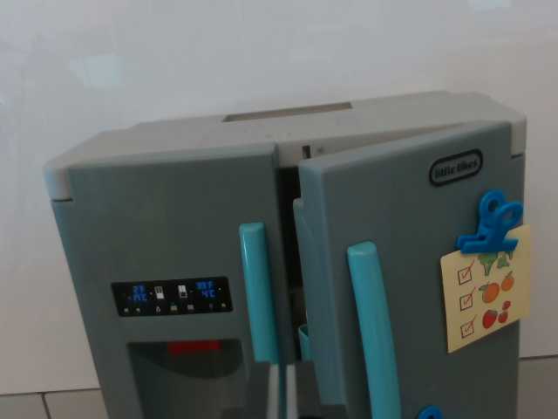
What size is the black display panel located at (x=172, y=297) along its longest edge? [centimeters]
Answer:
9.3 centimeters
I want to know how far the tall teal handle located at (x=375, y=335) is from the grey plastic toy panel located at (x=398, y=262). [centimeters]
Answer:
5.2 centimeters
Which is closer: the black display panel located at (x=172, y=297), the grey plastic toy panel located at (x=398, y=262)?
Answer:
The grey plastic toy panel
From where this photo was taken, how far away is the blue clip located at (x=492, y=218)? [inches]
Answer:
15.0 inches
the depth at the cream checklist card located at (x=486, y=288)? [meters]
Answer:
0.396 meters
